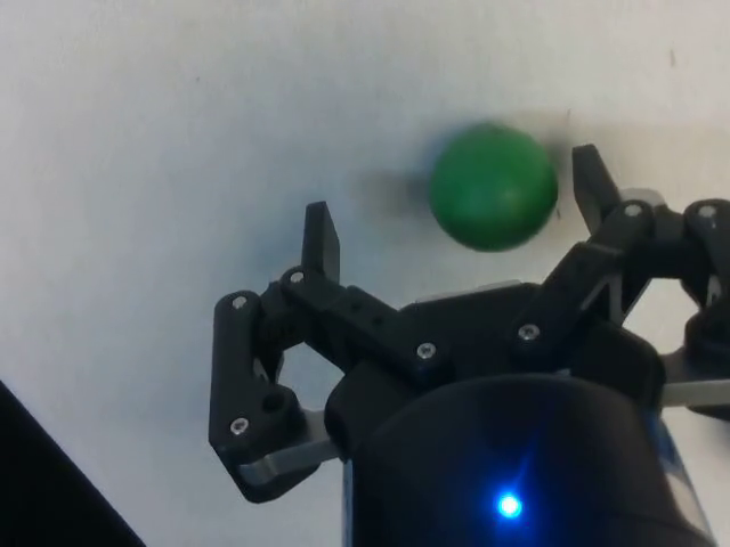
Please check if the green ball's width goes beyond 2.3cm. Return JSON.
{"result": true}
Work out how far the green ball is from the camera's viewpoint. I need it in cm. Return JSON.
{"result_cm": 22.2}
